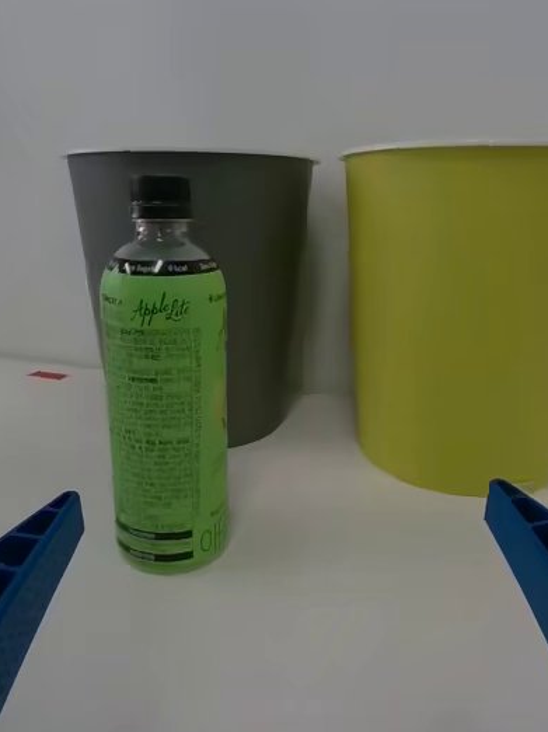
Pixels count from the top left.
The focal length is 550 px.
1. Work out how far the point at (338, 18) is from the camera's viewpoint. Measure in cm. Roughly is fine.
45 cm
2. Work out how far the point at (460, 668) is from the camera's viewpoint. Measure in cm. Roughly is fine.
24 cm
3. Work out how far the point at (467, 190) is from the camera's viewpoint. Measure in cm. Roughly is fine.
31 cm
4. Work out how far the point at (84, 37) is from the camera's viewpoint. Measure in cm. Roughly is fine.
51 cm
5. Work out how far the point at (293, 279) is from the camera's viewpoint. Measure in cm. Roughly is fine.
45 cm
